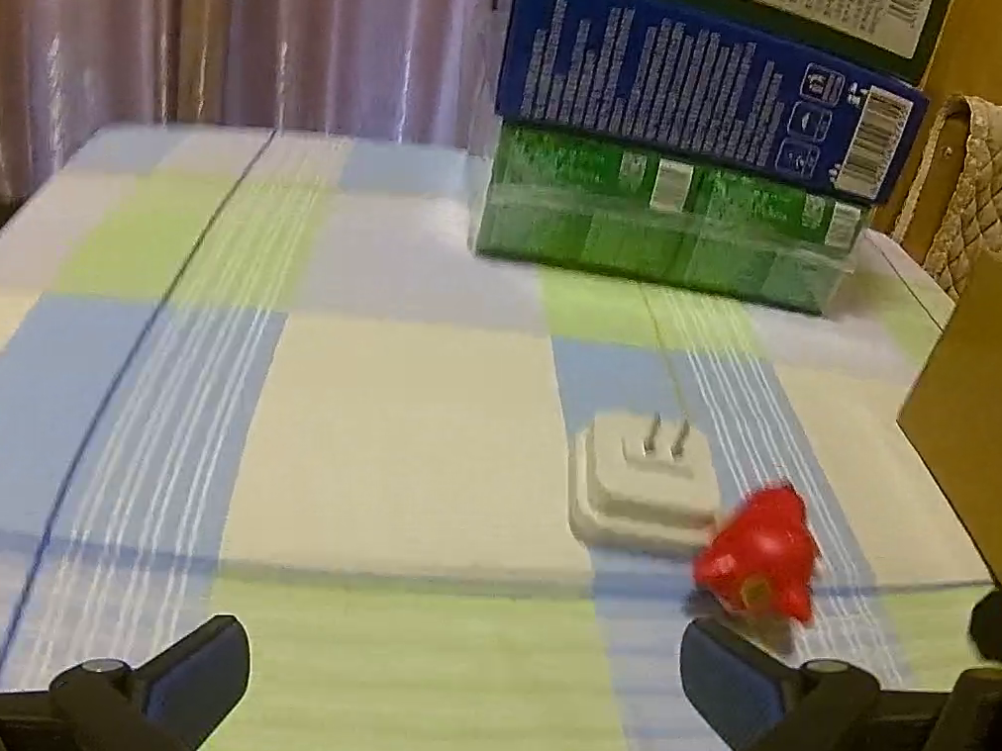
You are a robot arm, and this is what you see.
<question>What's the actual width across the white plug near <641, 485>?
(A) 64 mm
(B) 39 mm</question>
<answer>(A)</answer>
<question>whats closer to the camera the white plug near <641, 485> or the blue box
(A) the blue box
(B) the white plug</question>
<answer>(B)</answer>
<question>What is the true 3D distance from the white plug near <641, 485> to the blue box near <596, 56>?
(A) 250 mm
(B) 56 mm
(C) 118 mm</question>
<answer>(A)</answer>
